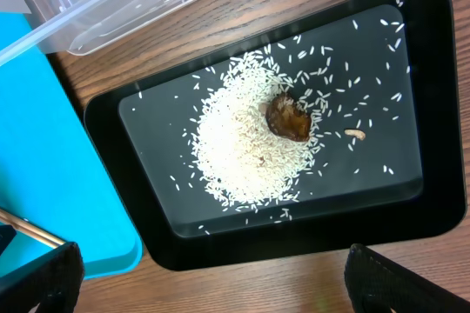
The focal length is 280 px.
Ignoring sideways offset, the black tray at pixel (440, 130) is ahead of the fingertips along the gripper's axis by 127 mm.
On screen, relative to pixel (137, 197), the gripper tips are lower.
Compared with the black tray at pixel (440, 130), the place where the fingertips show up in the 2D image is lower.
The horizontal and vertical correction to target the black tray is 170 mm right and 1 mm up.
